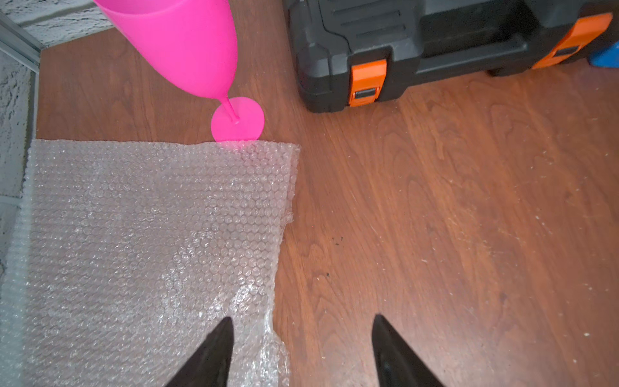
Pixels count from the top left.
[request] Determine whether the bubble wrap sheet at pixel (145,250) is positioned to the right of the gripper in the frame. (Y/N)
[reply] N
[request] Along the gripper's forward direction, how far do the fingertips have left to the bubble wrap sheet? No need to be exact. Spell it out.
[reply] fifteen centimetres
